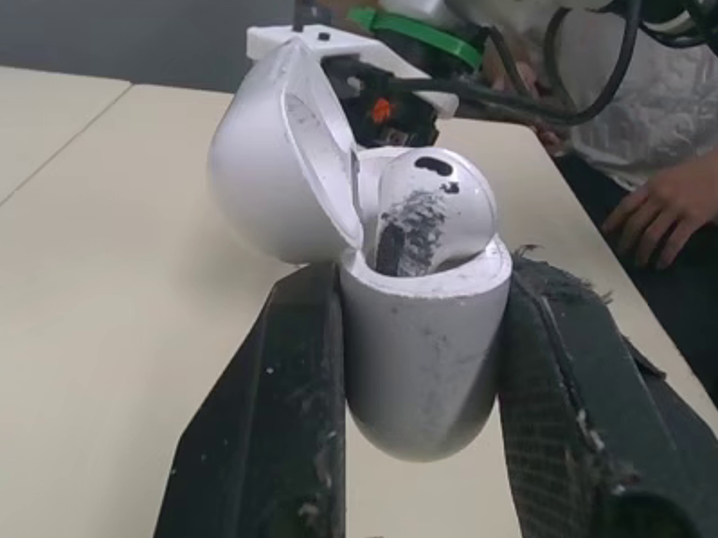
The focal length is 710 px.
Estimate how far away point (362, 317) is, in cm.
8.1
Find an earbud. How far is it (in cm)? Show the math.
Location: (438, 202)
Edge pixels: (379, 209), (496, 219)
Span in the image = √((496 - 379)² + (219 - 209)²) = 117 px
Actual span ≈ 1.4 cm
Distance = focal length · actual span / span in the image = 710 · 1.4 / 117 = 8.5 cm
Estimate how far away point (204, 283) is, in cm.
35.8
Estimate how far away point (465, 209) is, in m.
0.082
